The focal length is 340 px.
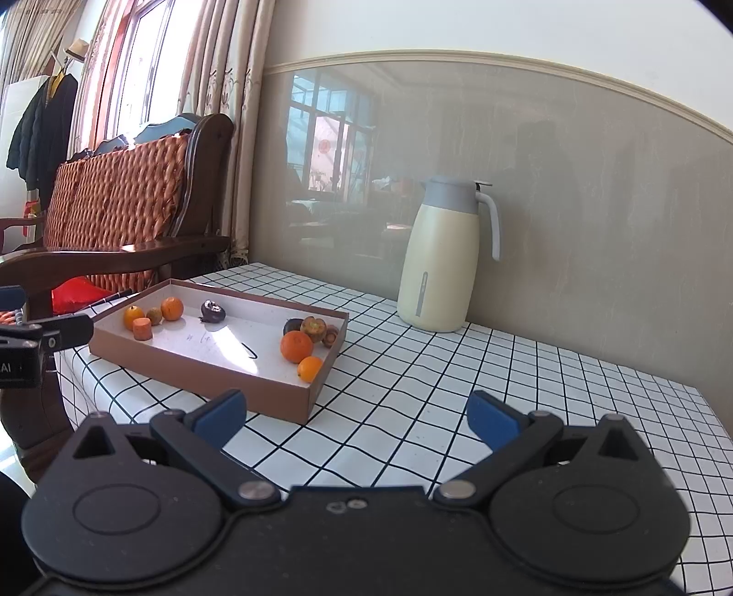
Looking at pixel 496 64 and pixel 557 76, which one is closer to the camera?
pixel 557 76

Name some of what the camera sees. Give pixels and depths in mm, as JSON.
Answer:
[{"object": "cream thermos jug", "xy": [442, 257], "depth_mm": 550}]

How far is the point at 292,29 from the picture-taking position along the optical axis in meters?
0.704

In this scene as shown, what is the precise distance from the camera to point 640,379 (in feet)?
1.567

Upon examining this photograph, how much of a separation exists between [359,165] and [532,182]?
0.374 meters

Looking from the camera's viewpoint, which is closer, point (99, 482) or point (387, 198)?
point (99, 482)

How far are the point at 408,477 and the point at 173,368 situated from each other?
270 mm

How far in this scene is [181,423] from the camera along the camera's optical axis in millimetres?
79

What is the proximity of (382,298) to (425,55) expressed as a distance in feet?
1.820

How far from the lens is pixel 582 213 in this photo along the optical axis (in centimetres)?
52.9

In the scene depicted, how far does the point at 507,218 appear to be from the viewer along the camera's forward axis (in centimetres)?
60.3

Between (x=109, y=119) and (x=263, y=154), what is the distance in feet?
5.237

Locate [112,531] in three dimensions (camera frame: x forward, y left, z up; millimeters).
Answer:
(36, 40, -36)

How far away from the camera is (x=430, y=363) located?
48.7 centimetres

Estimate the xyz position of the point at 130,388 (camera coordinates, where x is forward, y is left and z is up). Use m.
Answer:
(0.325, 0.264, -0.090)

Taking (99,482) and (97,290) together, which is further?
(97,290)

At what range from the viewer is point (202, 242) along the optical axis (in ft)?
2.516

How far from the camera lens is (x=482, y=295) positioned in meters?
0.664
